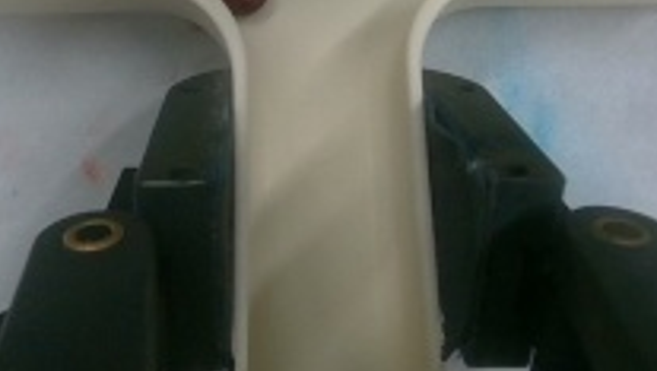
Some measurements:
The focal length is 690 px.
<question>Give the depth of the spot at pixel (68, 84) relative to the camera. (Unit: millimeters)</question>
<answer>107 millimetres.</answer>
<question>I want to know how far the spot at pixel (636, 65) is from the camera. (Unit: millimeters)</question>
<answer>118 millimetres.</answer>
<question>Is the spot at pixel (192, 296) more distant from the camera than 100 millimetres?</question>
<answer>No.</answer>
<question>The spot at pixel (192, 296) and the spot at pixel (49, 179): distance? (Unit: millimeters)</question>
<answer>48 millimetres.</answer>
